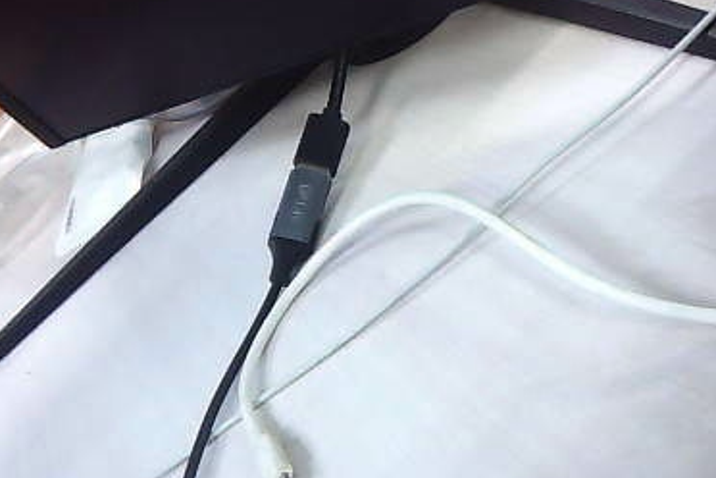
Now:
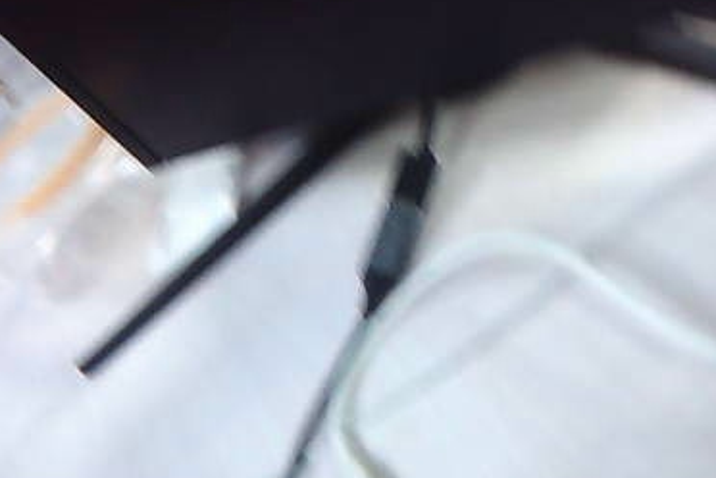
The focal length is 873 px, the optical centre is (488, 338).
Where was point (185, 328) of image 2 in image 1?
[92, 310]
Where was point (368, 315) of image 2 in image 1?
[281, 285]
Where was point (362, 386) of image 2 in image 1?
[273, 357]
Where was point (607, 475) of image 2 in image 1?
[518, 430]
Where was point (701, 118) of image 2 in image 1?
[612, 68]
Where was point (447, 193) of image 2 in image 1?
[359, 158]
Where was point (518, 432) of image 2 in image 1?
[430, 393]
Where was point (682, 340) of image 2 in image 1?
[593, 290]
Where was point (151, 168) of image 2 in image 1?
[50, 144]
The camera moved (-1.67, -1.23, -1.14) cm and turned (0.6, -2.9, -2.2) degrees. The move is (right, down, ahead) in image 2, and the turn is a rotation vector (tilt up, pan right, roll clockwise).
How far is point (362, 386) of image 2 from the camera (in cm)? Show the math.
Same point in image 1: (273, 357)
Lens distortion: small
With the camera's turn undone = (273, 357) rotated by (-0.6, 2.9, 2.2) degrees = (319, 359)
Disparity in x = 319 - 362 = -43 px
Pixels from centre = 319 - 488 = -169 px
Depth = (focal length × move right - pixels from centre × move ahead) / disparity = (873 × (-1.67) - (-169) × (-1.14)) / (-43) = (-1457.91 - 192.66) / (-43) = -1650.57 / (-43) = 38.4 cm
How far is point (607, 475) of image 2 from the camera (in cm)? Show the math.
Same point in image 1: (518, 430)
Lens distortion: small
With the camera's turn undone = (518, 430) rotated by (-0.6, 2.9, 2.2) degrees = (559, 441)
Disparity in x = 559 - 607 = -48 px
Pixels from centre = 559 - 488 = 71 px
Depth = (focal length × move right - pixels from centre × move ahead) / disparity = (873 × (-1.67) - 71 × (-1.14)) / (-48) = (-1457.91 - (-80.94)) / (-48) = -1376.97 / (-48) = 28.7 cm
